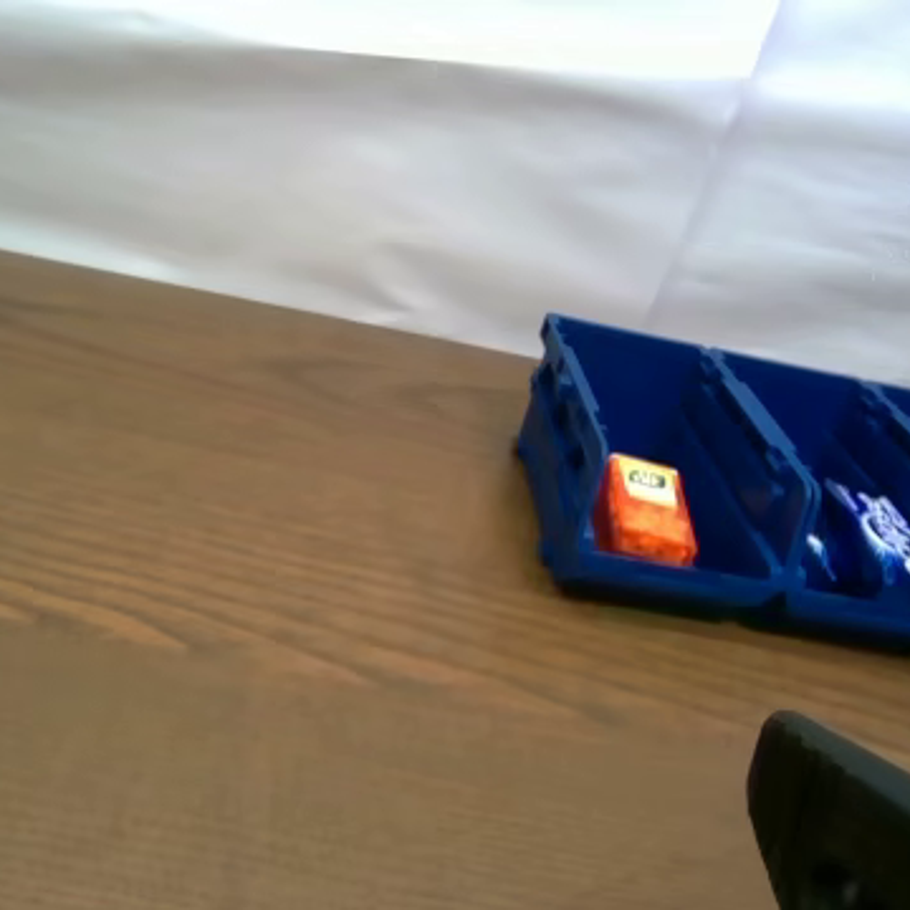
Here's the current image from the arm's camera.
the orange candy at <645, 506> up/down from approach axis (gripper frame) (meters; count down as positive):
0.118
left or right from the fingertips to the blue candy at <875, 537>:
right
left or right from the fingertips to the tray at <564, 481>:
right
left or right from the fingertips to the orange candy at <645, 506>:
right
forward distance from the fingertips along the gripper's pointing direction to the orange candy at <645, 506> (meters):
0.271
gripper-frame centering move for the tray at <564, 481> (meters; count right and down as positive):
(0.091, 0.113)
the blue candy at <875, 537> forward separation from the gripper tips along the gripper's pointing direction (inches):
10.9
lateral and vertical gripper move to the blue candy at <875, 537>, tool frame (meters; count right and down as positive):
(0.239, 0.134)
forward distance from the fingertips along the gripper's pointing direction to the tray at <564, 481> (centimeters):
28.5
